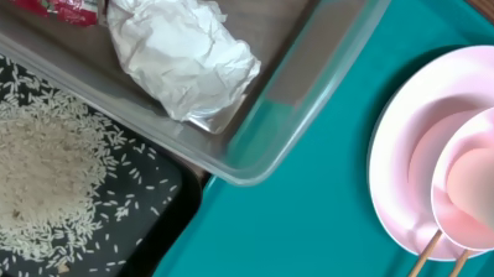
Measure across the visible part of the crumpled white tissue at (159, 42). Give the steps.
True size ≈ 7.3 cm
Opposite edges: (123, 70), (215, 2)
Size in pixels = √((215 - 123)² + (70 - 2)²) = 114 px
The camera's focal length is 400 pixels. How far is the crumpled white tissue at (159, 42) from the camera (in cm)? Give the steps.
Distance = focal length × true size / size in pixels = 400 × 7.3 / 114 = 25.6 cm
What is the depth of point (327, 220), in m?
0.35
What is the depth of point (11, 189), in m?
0.30
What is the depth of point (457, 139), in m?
0.34
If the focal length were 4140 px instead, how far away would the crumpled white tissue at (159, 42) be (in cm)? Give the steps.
Distance = focal length × true size / size in pixels = 4140 × 7.3 / 114 = 265.1 cm
